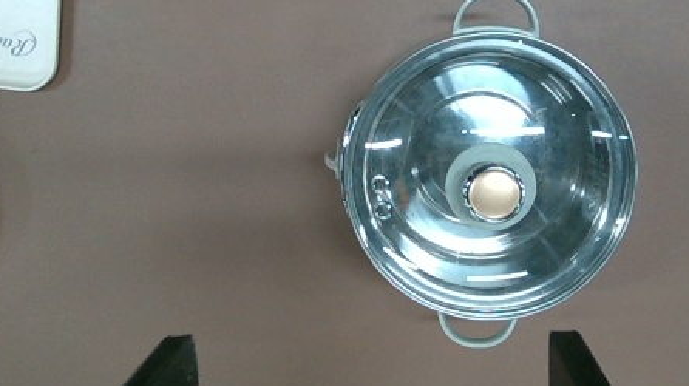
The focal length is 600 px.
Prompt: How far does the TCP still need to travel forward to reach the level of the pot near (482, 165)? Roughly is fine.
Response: 30 centimetres forward.

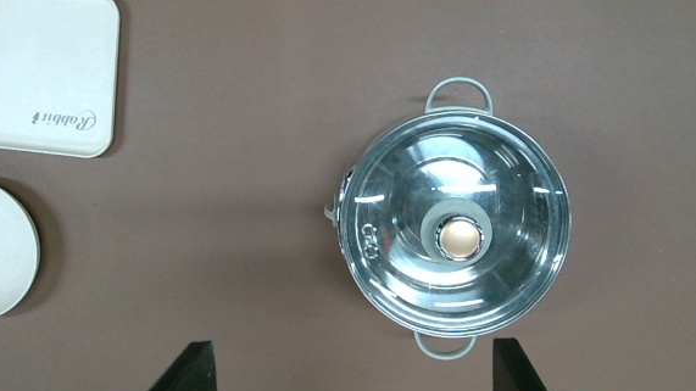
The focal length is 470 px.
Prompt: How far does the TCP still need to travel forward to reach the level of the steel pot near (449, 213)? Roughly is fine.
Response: 31 centimetres forward.

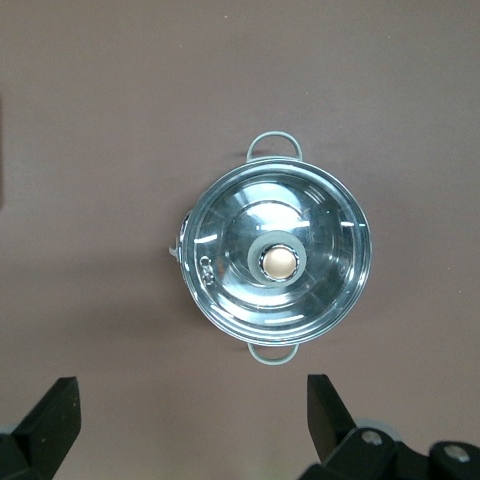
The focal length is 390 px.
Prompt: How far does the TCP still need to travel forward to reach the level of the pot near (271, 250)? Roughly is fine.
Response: 30 centimetres forward.

